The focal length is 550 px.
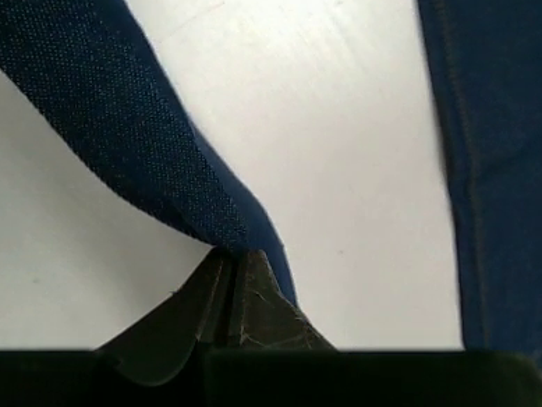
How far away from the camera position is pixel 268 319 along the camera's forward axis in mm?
94

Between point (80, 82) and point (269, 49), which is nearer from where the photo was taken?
point (80, 82)

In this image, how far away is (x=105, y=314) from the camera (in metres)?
0.383

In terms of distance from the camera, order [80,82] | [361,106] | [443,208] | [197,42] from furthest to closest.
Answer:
[443,208] > [361,106] > [197,42] > [80,82]

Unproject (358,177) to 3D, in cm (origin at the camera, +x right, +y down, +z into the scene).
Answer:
(6.3, -1.9, 39.9)

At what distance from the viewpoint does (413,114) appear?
39.0 cm

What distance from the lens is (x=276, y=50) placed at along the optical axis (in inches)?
13.56

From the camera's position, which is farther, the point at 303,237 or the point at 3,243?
the point at 303,237

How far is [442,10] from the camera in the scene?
364mm

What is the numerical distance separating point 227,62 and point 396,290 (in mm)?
234

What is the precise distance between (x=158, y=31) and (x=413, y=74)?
17.5cm

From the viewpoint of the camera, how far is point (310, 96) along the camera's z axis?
363 mm

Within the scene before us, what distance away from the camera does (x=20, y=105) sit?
31.5 cm

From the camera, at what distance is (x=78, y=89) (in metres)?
0.145

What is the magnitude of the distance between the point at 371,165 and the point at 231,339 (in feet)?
1.065

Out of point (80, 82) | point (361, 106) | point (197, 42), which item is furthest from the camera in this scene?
point (361, 106)

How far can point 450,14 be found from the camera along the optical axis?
0.367m

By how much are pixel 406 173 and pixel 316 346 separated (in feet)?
1.124

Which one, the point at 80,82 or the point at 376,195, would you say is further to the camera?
the point at 376,195

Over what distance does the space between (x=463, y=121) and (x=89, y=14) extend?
322 mm

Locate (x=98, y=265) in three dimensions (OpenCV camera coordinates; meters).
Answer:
(-0.117, 0.042, 0.368)

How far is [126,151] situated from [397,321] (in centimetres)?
36.5

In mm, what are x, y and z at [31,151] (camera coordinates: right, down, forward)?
(-145, -32, 326)
